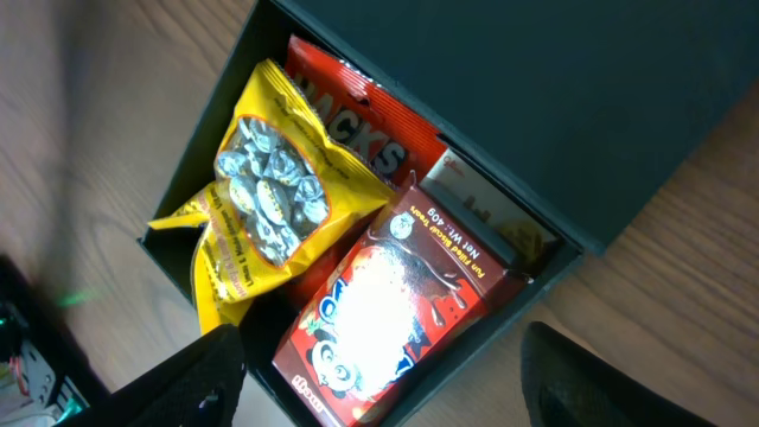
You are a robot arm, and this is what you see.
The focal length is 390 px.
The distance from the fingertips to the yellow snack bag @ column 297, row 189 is 5.4 inches.
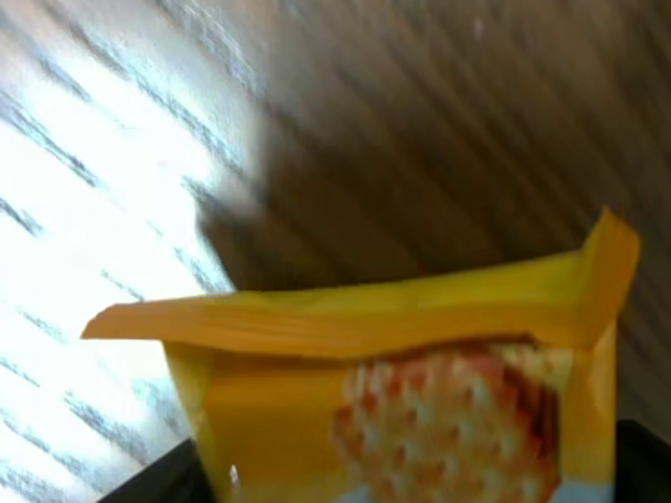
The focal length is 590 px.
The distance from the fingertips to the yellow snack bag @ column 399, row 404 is 1.2 inches.
